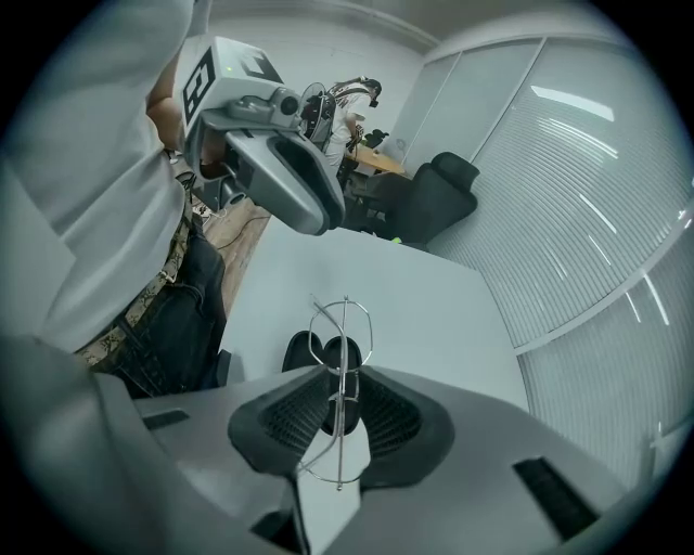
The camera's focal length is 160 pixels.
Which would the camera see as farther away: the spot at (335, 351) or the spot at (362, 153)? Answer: The spot at (362, 153) is further.
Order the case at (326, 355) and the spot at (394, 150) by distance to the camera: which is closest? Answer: The case at (326, 355) is in front.
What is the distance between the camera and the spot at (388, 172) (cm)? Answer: About 107.6 cm from the camera.
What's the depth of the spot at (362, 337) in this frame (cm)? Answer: About 33.2 cm.
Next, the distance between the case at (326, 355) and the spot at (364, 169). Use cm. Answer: ~335.5 cm
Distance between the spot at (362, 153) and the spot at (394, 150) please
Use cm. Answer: 90.1 cm
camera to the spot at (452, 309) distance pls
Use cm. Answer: I'd say 47.8 cm.
